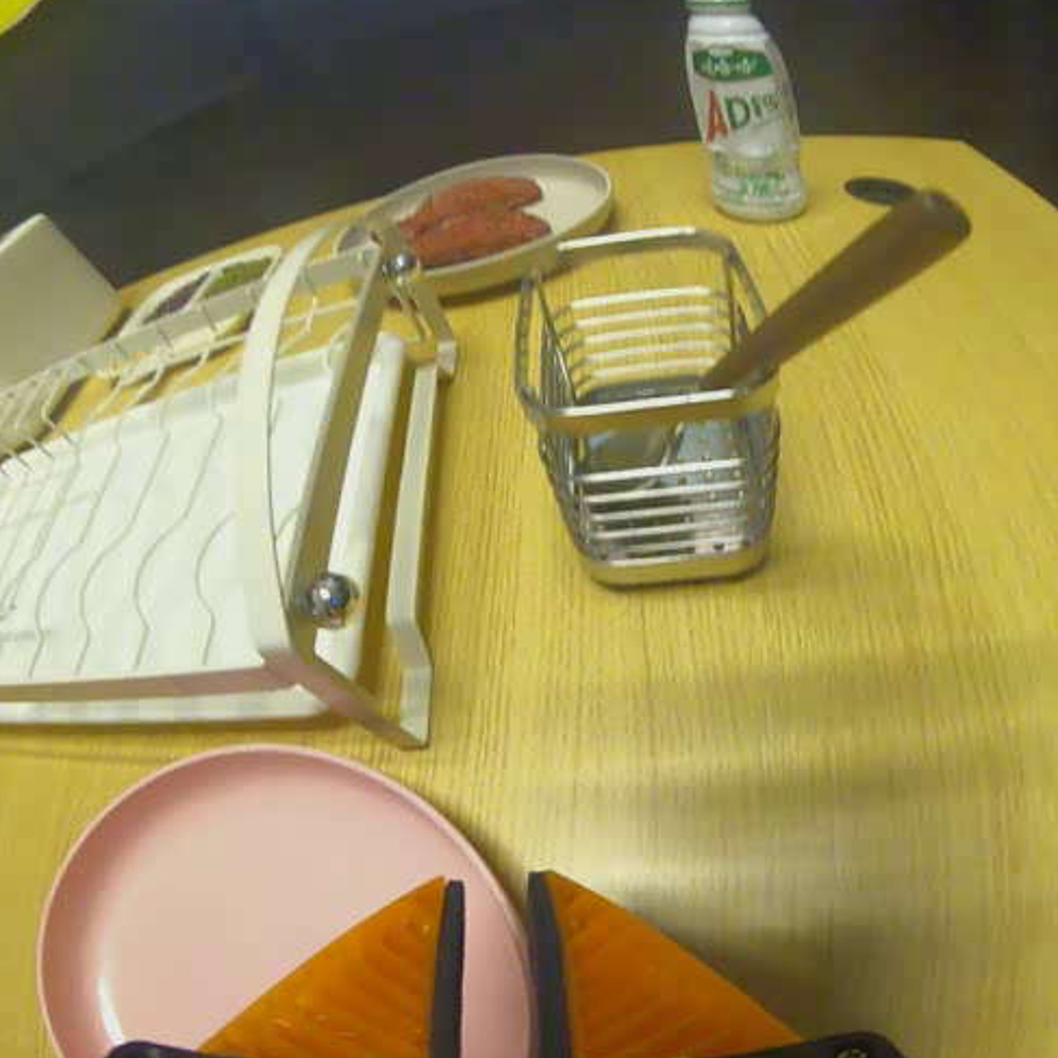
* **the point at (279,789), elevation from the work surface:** 2.0 cm
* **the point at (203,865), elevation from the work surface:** 1.5 cm
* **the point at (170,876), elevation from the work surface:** 1.6 cm
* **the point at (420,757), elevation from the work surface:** 0.0 cm
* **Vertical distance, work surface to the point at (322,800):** 1.8 cm
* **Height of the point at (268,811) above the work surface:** 1.7 cm
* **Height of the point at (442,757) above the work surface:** 0.0 cm
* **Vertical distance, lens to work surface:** 21.7 cm
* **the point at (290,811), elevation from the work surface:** 1.7 cm
